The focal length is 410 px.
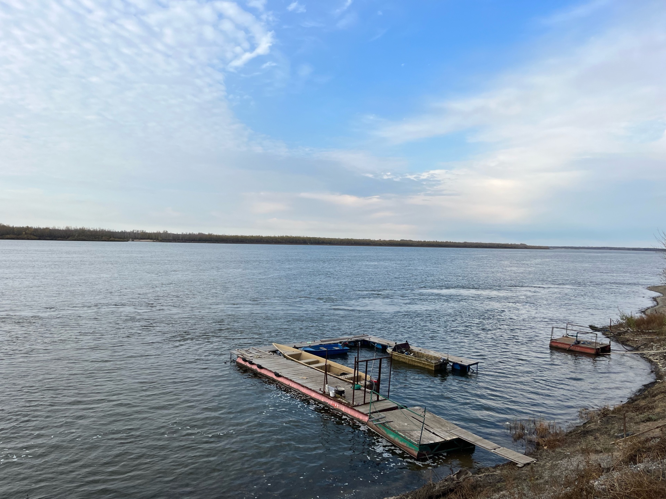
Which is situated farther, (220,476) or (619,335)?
(619,335)

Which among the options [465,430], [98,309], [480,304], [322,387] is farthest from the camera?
[480,304]

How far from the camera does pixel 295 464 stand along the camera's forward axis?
623 inches

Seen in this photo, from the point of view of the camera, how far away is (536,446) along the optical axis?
16.9 meters

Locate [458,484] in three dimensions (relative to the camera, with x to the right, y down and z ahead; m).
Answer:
(3.92, 7.36, 12.83)

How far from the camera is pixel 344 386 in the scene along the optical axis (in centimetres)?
2275

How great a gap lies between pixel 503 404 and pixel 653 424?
23.2 ft

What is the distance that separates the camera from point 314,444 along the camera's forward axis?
1739cm

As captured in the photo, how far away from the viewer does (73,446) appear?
54.5 feet

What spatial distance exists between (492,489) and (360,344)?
23.5m

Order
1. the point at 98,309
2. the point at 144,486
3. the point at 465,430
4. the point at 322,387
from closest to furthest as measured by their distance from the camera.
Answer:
1. the point at 144,486
2. the point at 465,430
3. the point at 322,387
4. the point at 98,309

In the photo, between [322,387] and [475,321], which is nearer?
[322,387]

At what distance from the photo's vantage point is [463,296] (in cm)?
6894

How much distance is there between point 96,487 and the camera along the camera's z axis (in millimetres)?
14102

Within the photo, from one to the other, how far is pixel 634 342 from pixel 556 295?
3925 centimetres

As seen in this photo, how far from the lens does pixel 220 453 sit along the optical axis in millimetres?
16469

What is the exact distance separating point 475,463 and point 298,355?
1588 cm

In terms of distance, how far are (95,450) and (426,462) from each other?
13.1 m

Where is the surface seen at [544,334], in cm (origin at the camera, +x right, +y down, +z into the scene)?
(2130, 858, 4134)

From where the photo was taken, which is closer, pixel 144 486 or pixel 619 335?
pixel 144 486

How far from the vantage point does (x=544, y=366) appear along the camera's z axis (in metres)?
30.2

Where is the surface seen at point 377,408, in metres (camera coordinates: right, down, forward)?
(2.13, 7.68, 19.81)

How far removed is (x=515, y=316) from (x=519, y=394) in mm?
29668
